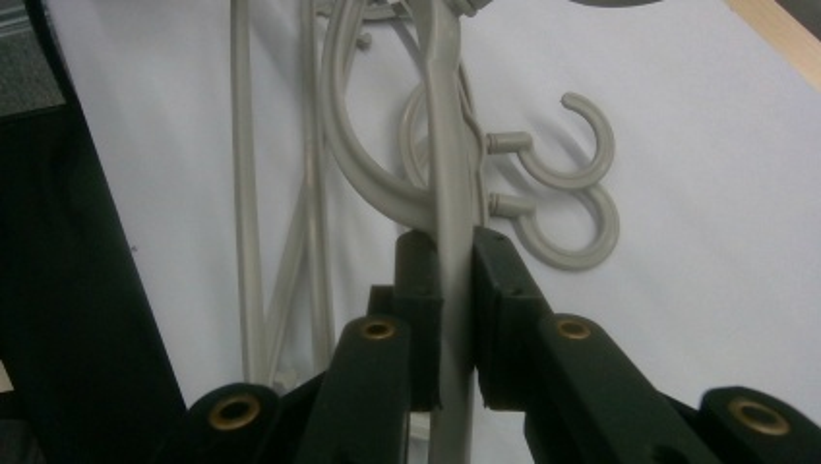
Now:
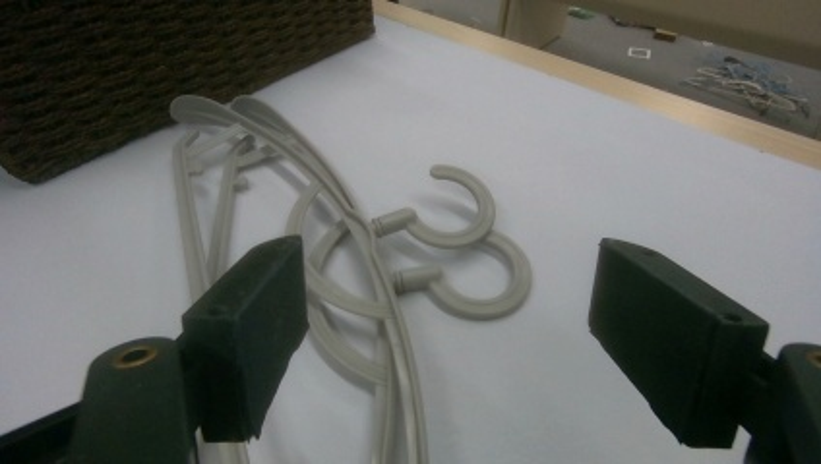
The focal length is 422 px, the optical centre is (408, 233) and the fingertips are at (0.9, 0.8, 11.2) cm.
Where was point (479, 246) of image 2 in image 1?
[578, 194]
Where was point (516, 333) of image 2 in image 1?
[579, 290]
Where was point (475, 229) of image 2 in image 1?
[582, 176]
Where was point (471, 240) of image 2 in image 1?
[574, 186]
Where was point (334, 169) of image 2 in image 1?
[464, 66]
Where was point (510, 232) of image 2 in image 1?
[613, 191]
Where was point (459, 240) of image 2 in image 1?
[563, 183]
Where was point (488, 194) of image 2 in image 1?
[612, 144]
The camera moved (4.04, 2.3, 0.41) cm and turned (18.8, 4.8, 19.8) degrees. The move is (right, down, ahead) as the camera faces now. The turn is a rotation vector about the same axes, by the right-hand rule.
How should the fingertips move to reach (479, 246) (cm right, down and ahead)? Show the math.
Same point in image 1: (578, 194)
Lens distortion: small
With the camera's turn undone = (578, 194) rotated by (-18.8, -4.8, -19.8) degrees = (540, 282)
Disparity in x = 540 - 479 = 61 px
Pixels from centre = 540 - 408 = 132 px
Depth = (focal length * move right - pixels from centre * move ahead) / disparity = (422 * 4.04 - 132 * 0.41) / 61 = (1704.88 - 54.12) / 61 = 1650.76 / 61 = 27.1 cm
Right of the camera = (x - centre x) * depth / focal length = (479 - 408) * 27.1 / 422 = 4.6 cm
Down from the camera = (y - centre y) * depth / focal length = (246 - 233) * 27.1 / 422 = 0.8 cm
From the fingertips = (right, down, depth) - fingertips = (4.6, 0.8, 27.1) - (0.9, 0.8, 11.2) = (3.7, 0.0, 15.9) cm
Between the fingers? no
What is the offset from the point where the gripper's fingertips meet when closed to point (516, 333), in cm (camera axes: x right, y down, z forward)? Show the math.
Same point in image 1: (579, 290)
Lens distortion: small
With the camera's turn undone = (579, 290) rotated by (-18.8, -4.8, -19.8) degrees = (585, 374)
Disparity in x = 585 - 516 = 69 px
Pixels from centre = 585 - 408 = 177 px
Depth = (focal length * move right - pixels from centre * move ahead) / disparity = (422 * 4.04 - 177 * 0.41) / 69 = (1704.88 - 72.57) / 69 = 1632.31 / 69 = 23.7 cm
Right of the camera = (x - centre x) * depth / focal length = (516 - 408) * 23.7 / 422 = 6.1 cm
Down from the camera = (y - centre y) * depth / focal length = (333 - 233) * 23.7 / 422 = 5.6 cm
From the fingertips = (right, down, depth) - fingertips = (6.1, 5.6, 23.7) - (0.9, 0.8, 11.2) = (5.2, 4.8, 12.5) cm
Between the fingers? no
